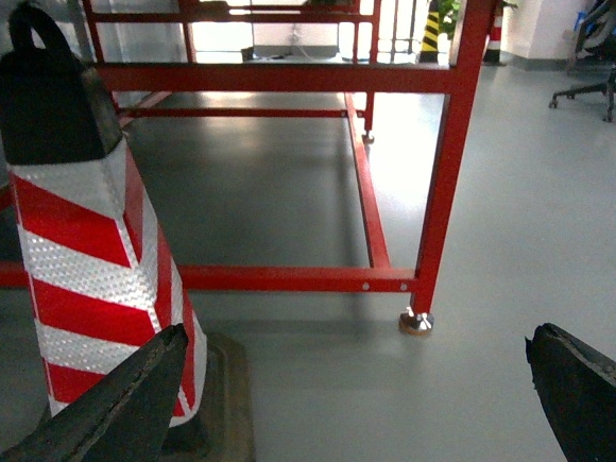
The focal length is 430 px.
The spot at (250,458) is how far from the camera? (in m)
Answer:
0.673 m.
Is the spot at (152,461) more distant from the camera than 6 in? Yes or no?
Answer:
No.
